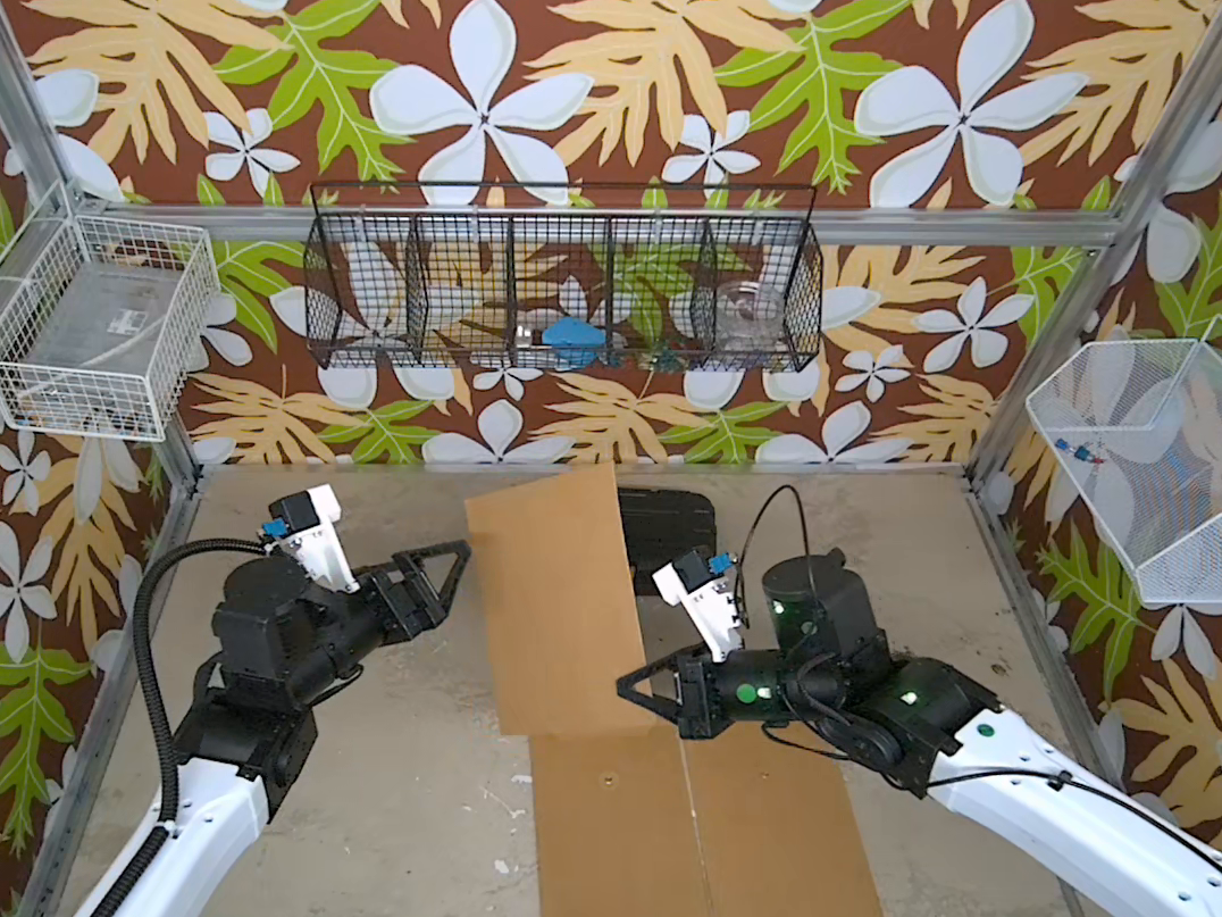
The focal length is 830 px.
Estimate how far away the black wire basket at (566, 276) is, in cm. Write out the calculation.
Opposite edges: (566, 185), (566, 368)
Real span ≈ 21.1 cm
Apparent span = 368 - 185 = 183 px
Depth = focal length · real span / apparent span = 830 · 21.1 / 183 = 95.7 cm
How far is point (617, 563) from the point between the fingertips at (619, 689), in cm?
11.2
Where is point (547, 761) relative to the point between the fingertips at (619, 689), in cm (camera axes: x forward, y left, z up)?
21.4, 6.2, -11.8
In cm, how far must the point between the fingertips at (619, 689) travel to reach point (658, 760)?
25.5
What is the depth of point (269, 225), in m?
0.94
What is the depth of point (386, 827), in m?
0.90
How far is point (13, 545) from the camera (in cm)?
87.3
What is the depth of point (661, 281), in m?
0.99
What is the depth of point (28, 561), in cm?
90.2
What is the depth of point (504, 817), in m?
0.91
